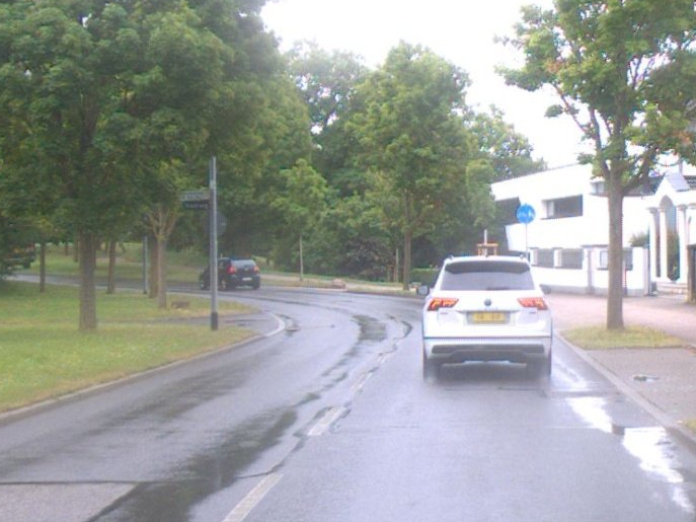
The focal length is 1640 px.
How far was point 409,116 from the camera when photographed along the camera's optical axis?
215ft

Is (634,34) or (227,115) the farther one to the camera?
(227,115)

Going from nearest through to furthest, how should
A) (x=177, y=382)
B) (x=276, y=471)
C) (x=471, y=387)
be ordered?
(x=276, y=471)
(x=471, y=387)
(x=177, y=382)

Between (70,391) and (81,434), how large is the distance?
4454mm

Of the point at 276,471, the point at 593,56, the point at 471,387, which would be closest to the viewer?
the point at 276,471

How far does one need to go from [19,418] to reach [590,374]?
991 cm

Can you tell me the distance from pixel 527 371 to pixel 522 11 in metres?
13.0

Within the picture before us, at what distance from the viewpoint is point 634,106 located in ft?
103

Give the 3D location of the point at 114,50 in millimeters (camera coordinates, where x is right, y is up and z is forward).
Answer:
(-4523, 3923, 32541)

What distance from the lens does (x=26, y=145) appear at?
111 ft

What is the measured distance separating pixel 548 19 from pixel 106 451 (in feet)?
69.4

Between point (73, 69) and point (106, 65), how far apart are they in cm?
93

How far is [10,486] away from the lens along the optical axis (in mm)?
12629

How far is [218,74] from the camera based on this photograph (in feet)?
108

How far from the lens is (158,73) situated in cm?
3259

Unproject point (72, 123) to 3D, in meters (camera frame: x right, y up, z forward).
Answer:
(-6.00, 2.88, 36.72)

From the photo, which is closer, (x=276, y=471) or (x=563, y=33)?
(x=276, y=471)

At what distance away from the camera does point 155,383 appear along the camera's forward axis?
24335 millimetres

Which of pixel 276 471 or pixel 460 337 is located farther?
pixel 460 337

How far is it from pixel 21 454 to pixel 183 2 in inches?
857

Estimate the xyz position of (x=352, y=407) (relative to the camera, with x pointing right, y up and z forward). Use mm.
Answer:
(59, -1632, 19143)

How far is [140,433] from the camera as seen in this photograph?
54.2ft

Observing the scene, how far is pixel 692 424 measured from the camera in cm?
1587
